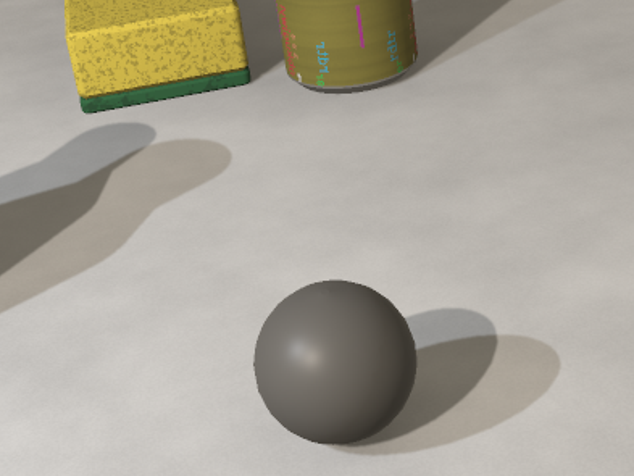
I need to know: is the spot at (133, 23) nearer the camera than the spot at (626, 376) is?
no

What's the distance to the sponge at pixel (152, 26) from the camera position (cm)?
Looks like 55.3 centimetres.

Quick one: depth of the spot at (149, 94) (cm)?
The spot at (149, 94) sits about 56.5 centimetres away.

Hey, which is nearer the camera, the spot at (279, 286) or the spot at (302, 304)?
Closer: the spot at (302, 304)

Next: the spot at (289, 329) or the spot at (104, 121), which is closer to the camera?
The spot at (289, 329) is closest.

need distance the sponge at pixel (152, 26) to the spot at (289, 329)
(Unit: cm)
Close to 24.7 centimetres.

